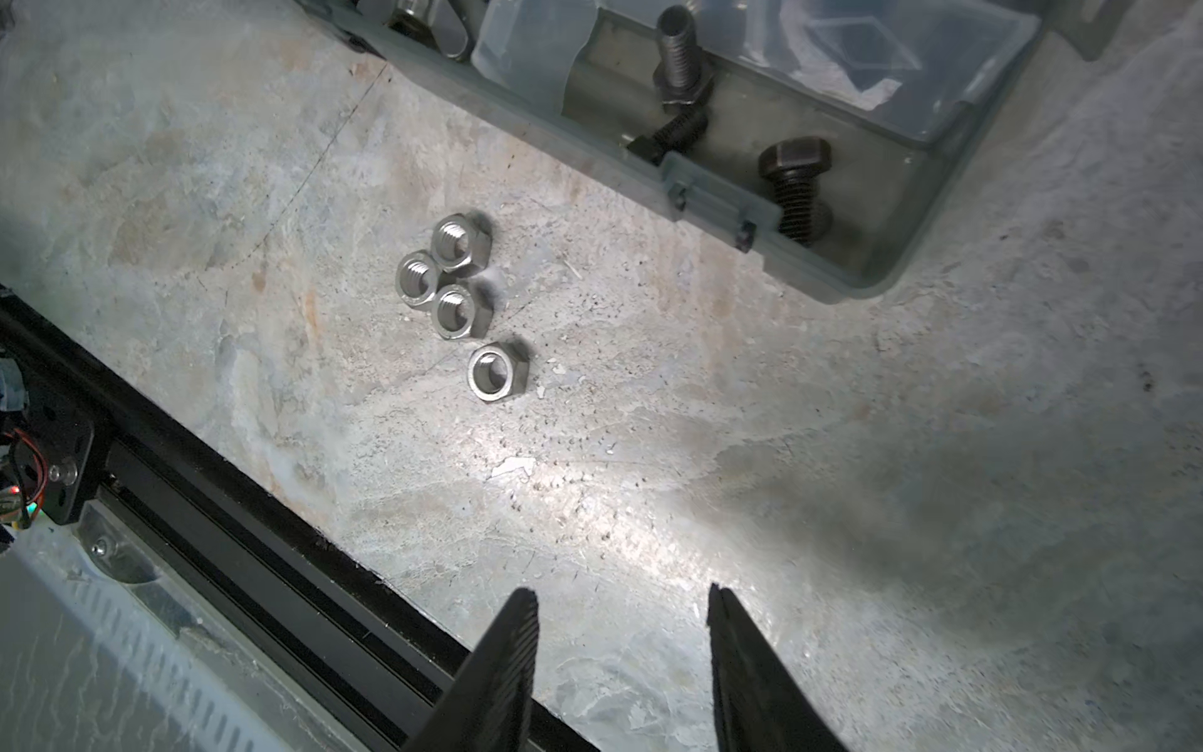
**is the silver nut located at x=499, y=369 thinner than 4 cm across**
Yep.

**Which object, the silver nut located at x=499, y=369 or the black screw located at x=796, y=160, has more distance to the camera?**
The silver nut.

